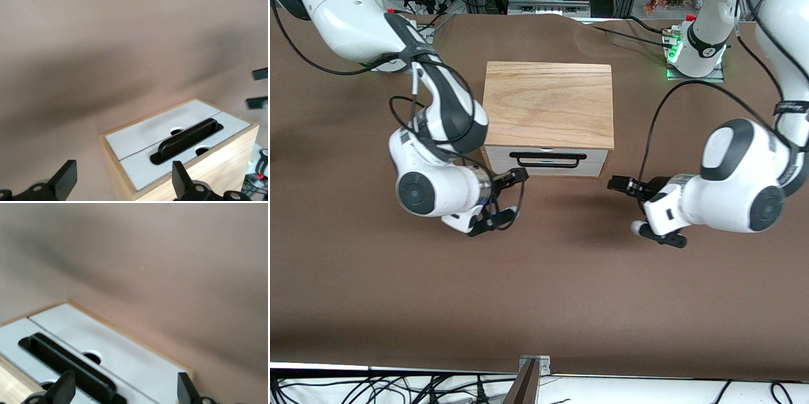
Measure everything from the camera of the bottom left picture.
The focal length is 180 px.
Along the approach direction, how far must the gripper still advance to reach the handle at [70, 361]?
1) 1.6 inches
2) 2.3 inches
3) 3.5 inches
3
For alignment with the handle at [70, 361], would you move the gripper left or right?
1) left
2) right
1
